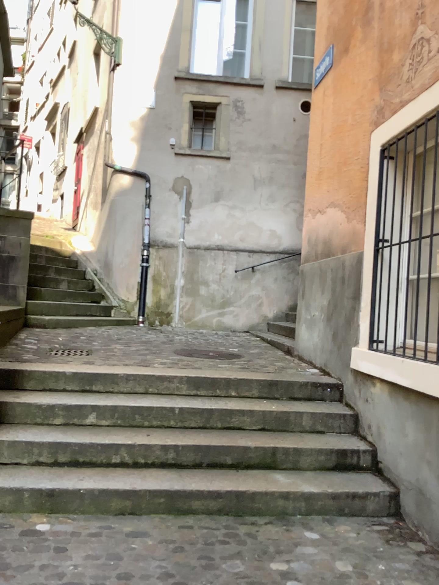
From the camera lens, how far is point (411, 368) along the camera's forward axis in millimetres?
2719

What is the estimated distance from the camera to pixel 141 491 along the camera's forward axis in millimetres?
2695

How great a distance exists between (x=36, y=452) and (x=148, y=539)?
941 mm

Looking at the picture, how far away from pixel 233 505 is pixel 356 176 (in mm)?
2525

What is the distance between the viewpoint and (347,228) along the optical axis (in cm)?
385

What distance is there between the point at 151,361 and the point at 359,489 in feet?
6.34

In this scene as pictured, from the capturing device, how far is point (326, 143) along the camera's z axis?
14.9ft

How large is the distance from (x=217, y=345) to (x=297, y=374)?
106cm

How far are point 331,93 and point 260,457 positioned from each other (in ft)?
10.8

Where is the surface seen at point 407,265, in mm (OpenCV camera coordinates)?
(1209, -167, 3139)

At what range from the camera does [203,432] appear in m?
3.22

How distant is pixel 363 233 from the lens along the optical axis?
3553mm

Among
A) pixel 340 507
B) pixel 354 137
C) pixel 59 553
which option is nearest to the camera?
pixel 59 553

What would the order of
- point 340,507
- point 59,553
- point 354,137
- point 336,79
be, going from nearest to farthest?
point 59,553, point 340,507, point 354,137, point 336,79

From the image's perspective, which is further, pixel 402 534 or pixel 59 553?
pixel 402 534

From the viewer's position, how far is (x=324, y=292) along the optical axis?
427cm

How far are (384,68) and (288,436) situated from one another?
8.62 ft

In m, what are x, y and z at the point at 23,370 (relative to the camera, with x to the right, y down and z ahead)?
(-1.44, 0.58, 3.53)

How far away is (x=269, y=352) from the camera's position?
461 cm

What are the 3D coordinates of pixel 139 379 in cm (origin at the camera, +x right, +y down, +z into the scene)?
(-62, 67, 369)

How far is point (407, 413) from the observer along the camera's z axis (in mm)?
2746

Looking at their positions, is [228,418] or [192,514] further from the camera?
[228,418]
